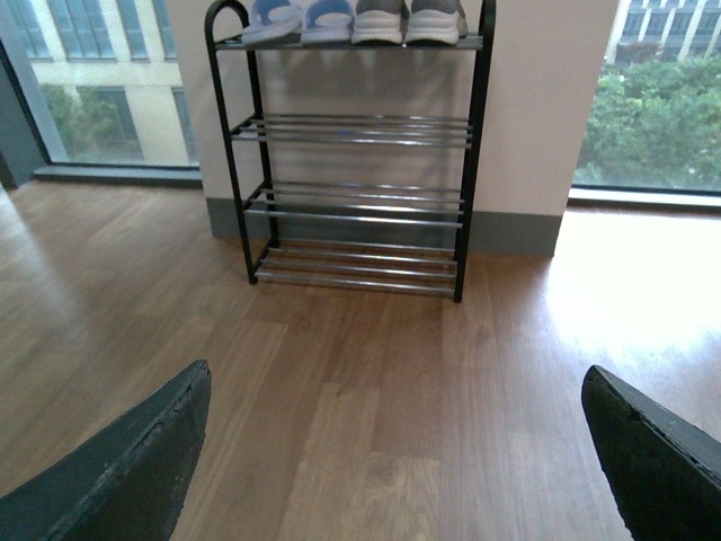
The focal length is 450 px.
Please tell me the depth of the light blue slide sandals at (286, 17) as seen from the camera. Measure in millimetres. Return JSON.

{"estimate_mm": 754}

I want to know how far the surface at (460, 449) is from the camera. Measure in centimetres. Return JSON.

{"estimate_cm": 68}

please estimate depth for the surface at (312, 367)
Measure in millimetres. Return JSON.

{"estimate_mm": 830}

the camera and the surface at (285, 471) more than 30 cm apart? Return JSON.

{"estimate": true}

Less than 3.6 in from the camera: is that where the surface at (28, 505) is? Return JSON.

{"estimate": true}

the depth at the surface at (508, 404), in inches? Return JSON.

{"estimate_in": 29}

